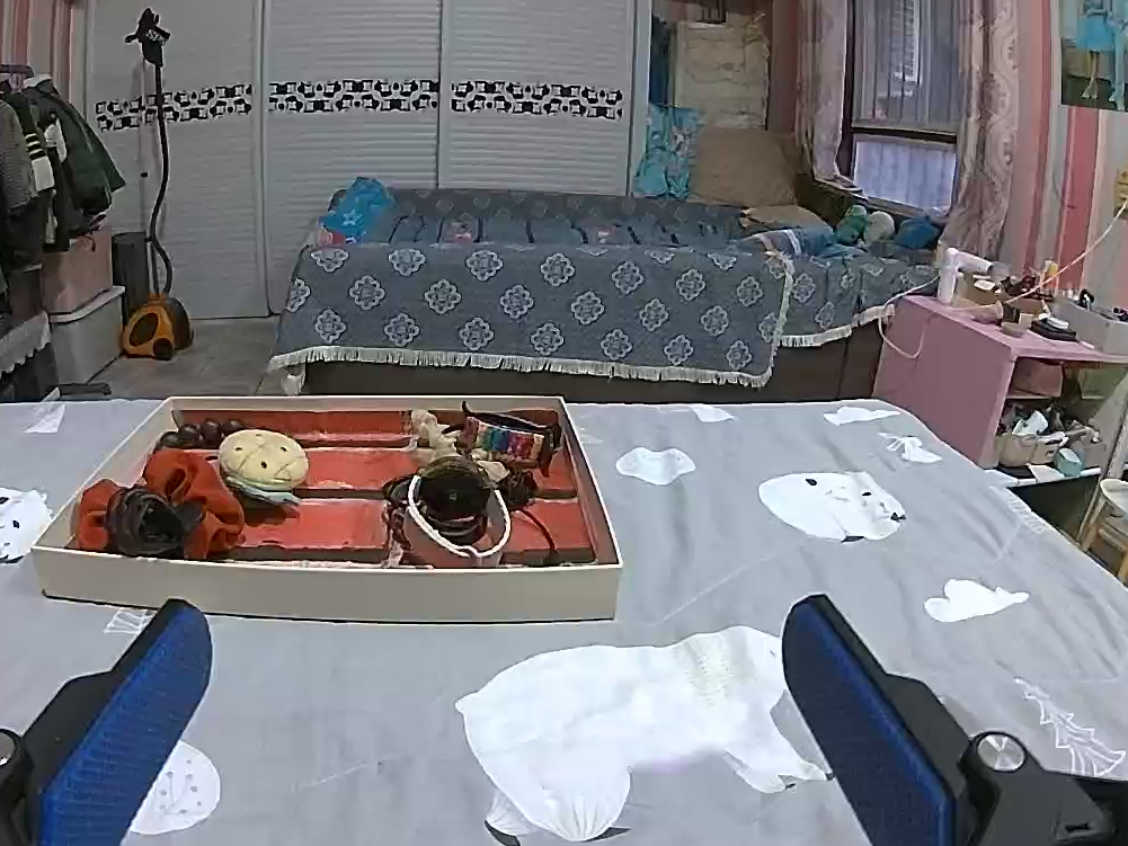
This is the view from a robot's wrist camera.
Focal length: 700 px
The burger-shaped plush clip near <261, 463> is approximately 2.4 in in width.
